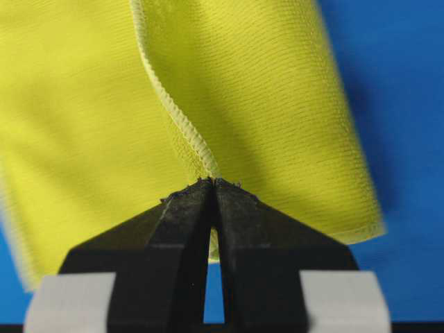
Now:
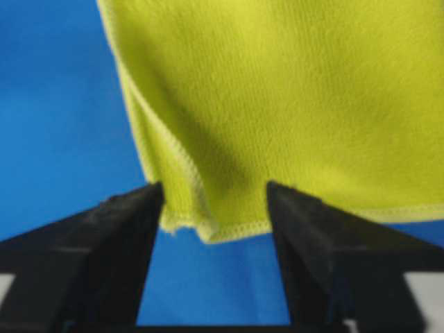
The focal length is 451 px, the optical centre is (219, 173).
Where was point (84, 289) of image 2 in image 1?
on the gripper
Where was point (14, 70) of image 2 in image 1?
out of view
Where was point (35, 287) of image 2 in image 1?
on the gripper
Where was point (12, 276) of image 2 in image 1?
on the gripper
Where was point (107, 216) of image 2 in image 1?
on the gripper
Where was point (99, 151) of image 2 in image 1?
out of view
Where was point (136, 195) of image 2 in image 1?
on the gripper
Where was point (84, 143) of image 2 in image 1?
out of view
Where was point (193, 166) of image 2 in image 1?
moved
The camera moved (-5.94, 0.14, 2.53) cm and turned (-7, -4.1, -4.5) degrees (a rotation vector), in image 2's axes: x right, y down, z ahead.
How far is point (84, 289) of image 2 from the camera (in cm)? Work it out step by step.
Same point in image 1: it moves with the camera, so can't triangulate
Estimated depth ≈ 8.9 cm
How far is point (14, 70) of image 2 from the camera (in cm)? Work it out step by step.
Same point in image 1: out of view, so can't triangulate
Estimated depth ≈ 23.0 cm
